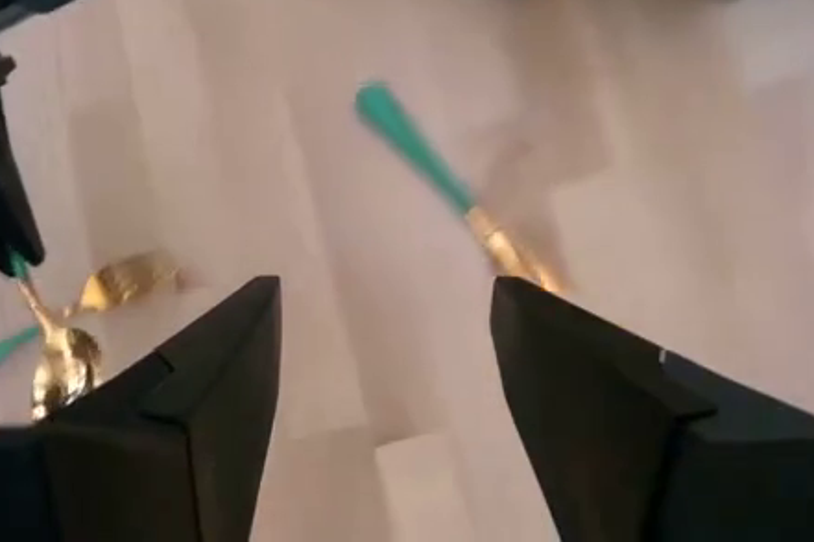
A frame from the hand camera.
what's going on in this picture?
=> a gripper's two dark jaws are over a pale wood-look surface with some gold and green cutlery on it, and another dark gripper-like thing at the left is holding a spoon.
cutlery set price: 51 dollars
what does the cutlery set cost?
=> it costs 51 dollars.
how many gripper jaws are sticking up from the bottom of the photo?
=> there are two.
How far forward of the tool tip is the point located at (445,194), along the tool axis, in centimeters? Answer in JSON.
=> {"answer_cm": 25.5}
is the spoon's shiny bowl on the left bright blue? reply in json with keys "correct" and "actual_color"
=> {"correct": false, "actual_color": "gold"}
